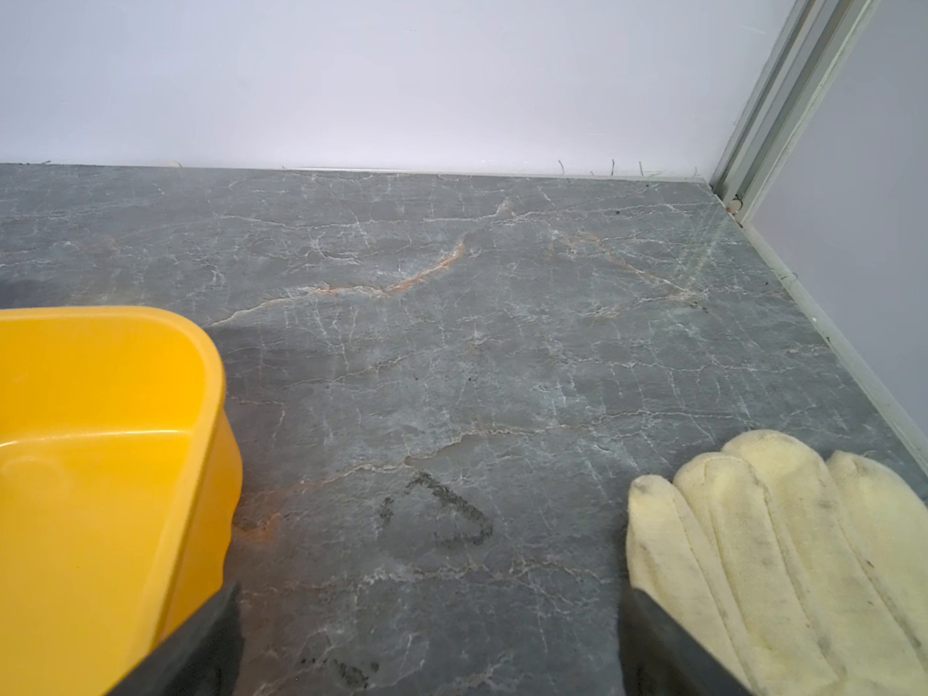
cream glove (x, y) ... (808, 563)
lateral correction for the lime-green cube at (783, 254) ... Not found.
